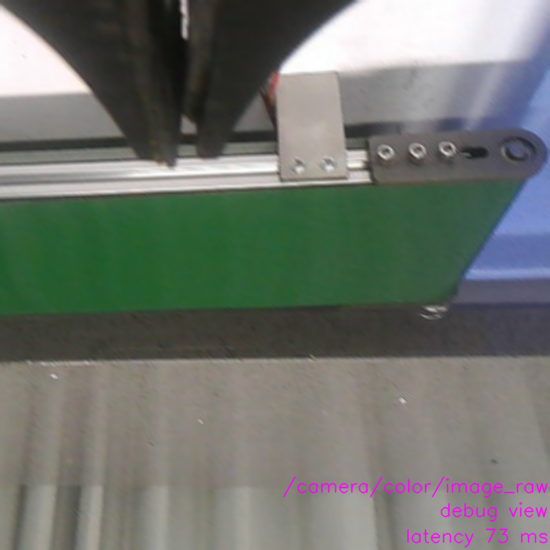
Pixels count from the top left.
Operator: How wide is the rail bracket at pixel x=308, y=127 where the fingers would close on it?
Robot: 3.4cm
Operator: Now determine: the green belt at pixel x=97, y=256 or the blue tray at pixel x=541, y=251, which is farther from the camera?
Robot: The blue tray
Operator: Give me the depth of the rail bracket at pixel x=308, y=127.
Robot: 33.8cm
